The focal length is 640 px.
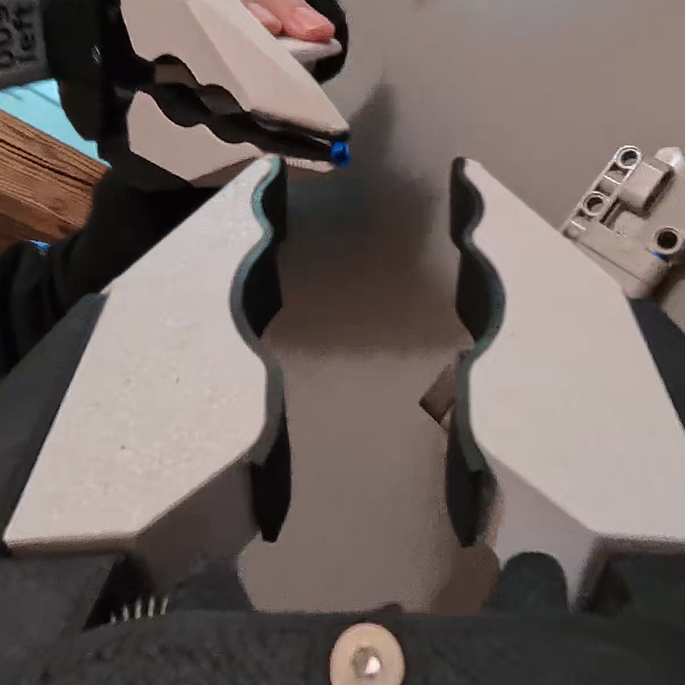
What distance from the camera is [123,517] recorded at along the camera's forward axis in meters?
0.07

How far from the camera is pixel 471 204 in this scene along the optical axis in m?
0.12

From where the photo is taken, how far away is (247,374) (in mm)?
82

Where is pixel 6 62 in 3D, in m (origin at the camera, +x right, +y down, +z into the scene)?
(-0.130, -0.110, 0.235)

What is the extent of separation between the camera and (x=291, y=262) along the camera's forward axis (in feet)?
1.07

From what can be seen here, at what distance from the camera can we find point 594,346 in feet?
0.28

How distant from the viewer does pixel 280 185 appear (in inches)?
4.83

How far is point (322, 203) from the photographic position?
32.3 centimetres

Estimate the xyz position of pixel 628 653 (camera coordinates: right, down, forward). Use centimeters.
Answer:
(2.3, 2.3, 5.5)

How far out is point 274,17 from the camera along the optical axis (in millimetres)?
204

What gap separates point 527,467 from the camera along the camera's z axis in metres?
0.07

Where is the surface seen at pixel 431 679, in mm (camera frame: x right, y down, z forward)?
(7, 25, 55)
